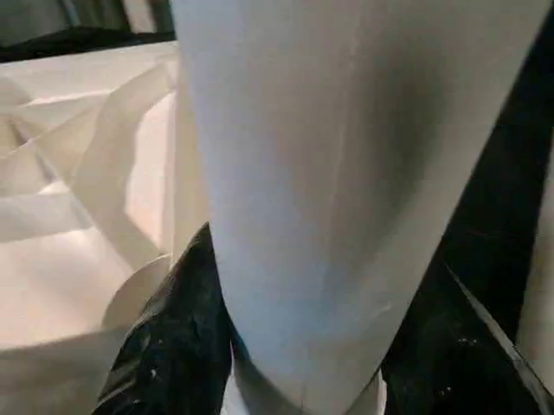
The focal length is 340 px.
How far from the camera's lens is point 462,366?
0.064 metres

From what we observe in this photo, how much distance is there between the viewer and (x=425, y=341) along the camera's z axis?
0.071 m

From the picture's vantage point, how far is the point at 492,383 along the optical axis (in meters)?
0.059

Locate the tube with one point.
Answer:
(345,174)

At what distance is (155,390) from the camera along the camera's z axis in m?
0.056

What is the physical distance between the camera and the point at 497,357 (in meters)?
0.060

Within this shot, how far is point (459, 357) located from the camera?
0.064m

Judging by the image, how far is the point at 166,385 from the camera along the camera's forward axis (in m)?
0.058
